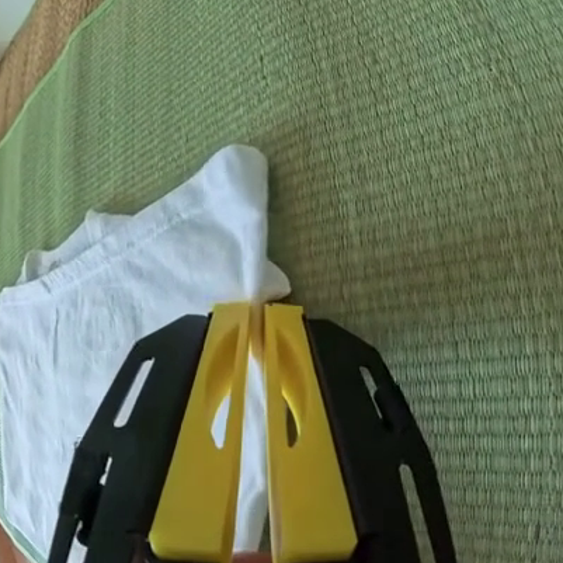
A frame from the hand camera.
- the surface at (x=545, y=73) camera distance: 0.135 meters
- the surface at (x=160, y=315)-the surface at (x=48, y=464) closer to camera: the surface at (x=160, y=315)
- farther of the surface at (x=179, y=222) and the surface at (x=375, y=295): the surface at (x=179, y=222)
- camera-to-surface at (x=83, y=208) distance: 0.360 meters
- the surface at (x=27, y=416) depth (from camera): 0.438 meters
